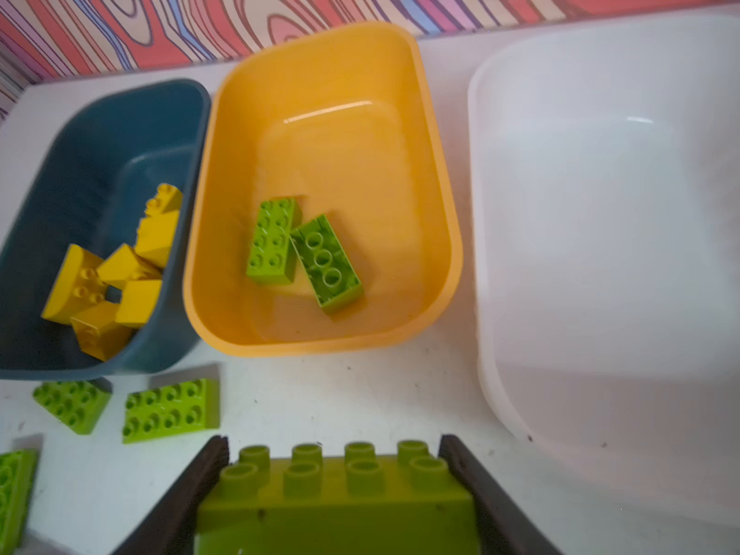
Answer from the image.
Could you check which is nearer to the camera, pixel 618,384 or pixel 236,505?

Pixel 236,505.

Find the distance between pixel 292,428 and the camera. Report lengths in centimeters.

20.5 cm.

Report the depth value at pixel 321,155. Report lengths in centimeters.

28.6 cm.

Find the depth of pixel 149,390. Report lengths in centimeters.

20.3 cm.

Estimate the distance from the camera to pixel 36,427. Report lengths in centimeters.

22.0 cm.

